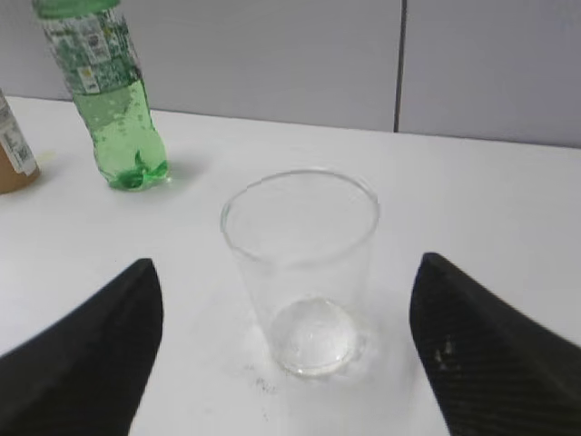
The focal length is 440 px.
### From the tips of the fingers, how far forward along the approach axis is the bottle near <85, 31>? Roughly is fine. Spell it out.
Twenty-five centimetres

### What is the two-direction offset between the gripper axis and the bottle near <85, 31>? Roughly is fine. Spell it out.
Left by fourteen centimetres, then up by five centimetres

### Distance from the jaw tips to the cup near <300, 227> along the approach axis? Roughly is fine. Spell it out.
Thirteen centimetres

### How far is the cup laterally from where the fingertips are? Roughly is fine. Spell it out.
Right by one centimetre

